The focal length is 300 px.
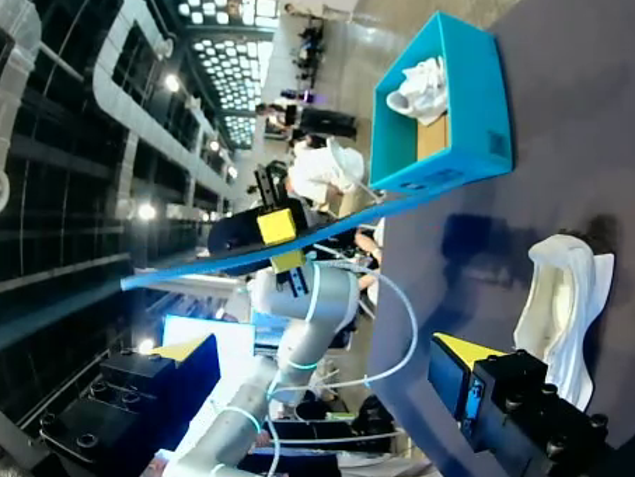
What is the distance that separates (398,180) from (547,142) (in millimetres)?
336

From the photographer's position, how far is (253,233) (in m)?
0.300

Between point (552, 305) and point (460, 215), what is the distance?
0.318 meters

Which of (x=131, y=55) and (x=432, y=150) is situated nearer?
(x=432, y=150)

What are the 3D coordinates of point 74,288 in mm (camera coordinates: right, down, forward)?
(-4593, 971, 4131)

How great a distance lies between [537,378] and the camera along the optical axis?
63mm

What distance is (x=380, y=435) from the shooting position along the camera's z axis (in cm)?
189.8

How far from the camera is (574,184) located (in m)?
0.288

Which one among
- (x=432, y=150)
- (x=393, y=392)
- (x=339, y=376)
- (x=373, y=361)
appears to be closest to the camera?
(x=432, y=150)

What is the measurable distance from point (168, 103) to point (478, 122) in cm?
756.3

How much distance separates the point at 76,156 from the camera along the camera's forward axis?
12.021 feet

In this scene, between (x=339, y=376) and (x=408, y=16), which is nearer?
(x=408, y=16)

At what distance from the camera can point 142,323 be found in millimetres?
6060

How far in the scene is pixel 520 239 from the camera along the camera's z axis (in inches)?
15.64

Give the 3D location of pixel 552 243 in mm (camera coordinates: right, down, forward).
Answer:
(256, 7, 247)

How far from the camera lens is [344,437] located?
101.20 inches

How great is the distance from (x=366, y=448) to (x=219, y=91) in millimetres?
8173

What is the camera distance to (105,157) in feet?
14.858

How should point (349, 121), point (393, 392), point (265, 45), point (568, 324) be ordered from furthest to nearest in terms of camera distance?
point (265, 45), point (349, 121), point (393, 392), point (568, 324)

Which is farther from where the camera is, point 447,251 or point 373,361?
point 373,361

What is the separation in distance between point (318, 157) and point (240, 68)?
5.989m

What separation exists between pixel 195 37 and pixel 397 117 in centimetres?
766.3

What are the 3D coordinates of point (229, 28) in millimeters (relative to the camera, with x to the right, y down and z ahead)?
(-2201, -5087, 5643)
